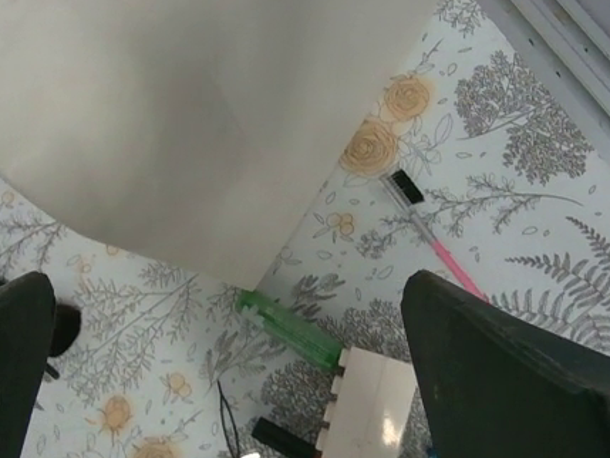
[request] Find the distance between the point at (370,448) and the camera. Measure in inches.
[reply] 13.4 inches
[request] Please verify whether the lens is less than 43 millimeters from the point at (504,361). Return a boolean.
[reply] false
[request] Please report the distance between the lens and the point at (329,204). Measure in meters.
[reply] 0.396 meters
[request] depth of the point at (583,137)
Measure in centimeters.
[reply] 38.9 centimeters
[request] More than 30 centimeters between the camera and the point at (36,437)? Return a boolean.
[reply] true
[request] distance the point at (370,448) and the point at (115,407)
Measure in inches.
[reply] 6.4 inches
